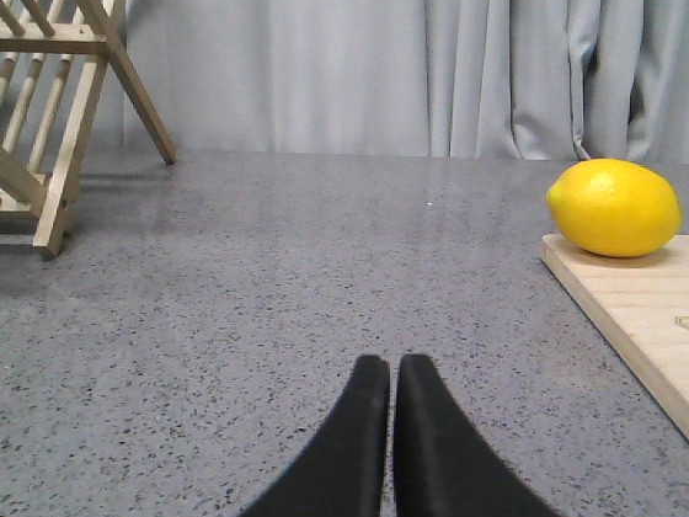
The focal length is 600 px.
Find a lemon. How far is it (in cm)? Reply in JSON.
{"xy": [610, 206], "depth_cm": 38.0}
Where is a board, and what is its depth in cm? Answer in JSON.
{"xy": [687, 310], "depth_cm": 34.6}
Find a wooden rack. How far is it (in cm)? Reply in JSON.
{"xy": [33, 33], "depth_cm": 48.1}
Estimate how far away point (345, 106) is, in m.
0.76
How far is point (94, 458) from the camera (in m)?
0.24
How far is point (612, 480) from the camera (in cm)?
24.2
